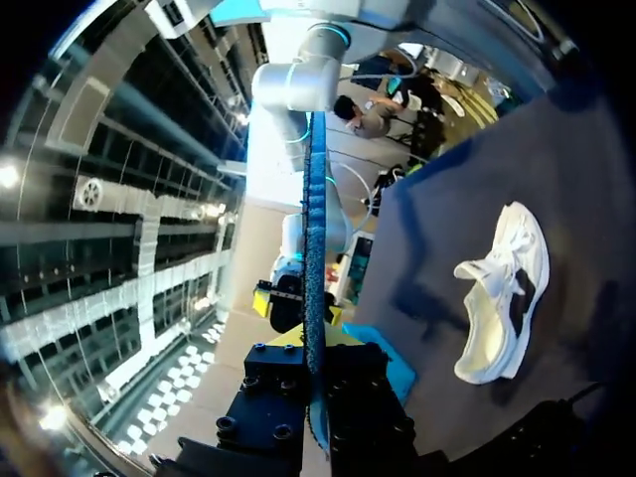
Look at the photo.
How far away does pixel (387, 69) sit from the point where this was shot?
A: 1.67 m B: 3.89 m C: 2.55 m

A

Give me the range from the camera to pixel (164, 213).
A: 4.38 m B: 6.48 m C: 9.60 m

A

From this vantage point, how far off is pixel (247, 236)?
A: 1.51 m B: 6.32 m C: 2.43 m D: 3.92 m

C

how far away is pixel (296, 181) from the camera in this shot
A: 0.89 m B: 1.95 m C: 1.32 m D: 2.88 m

B

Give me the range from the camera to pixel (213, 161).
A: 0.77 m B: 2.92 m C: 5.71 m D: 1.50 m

C

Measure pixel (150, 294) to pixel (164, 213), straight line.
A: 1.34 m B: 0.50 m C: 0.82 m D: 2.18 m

D

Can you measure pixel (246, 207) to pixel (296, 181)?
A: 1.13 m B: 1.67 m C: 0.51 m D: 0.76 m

D

